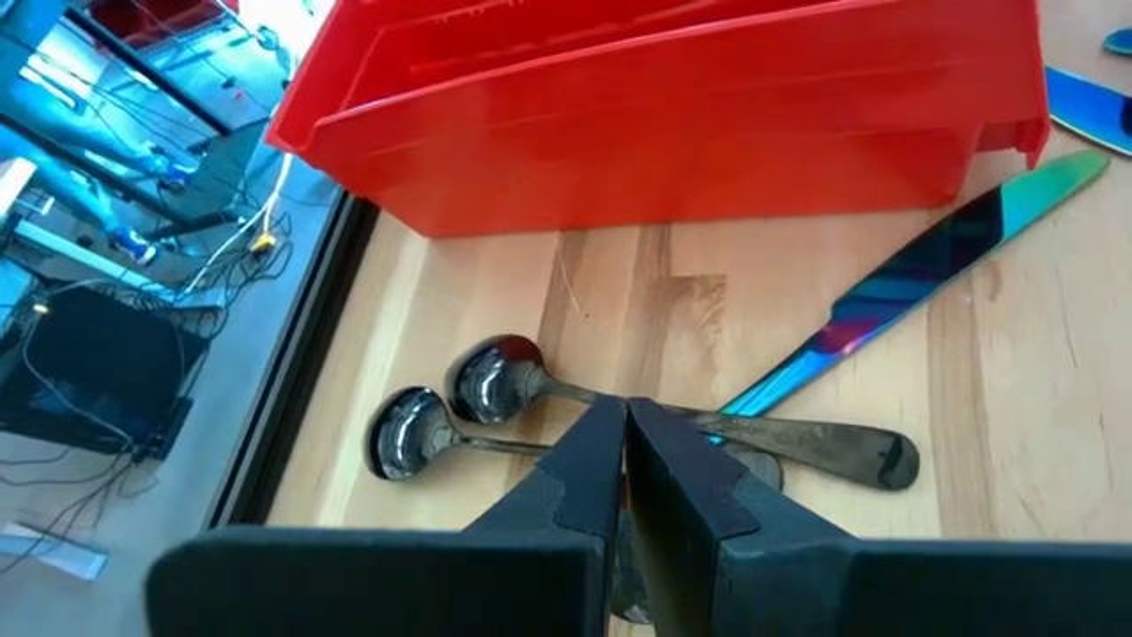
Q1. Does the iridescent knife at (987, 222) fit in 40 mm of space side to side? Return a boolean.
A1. true

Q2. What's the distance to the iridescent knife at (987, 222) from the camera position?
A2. 208 mm

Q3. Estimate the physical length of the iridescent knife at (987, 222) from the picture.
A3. 160 mm

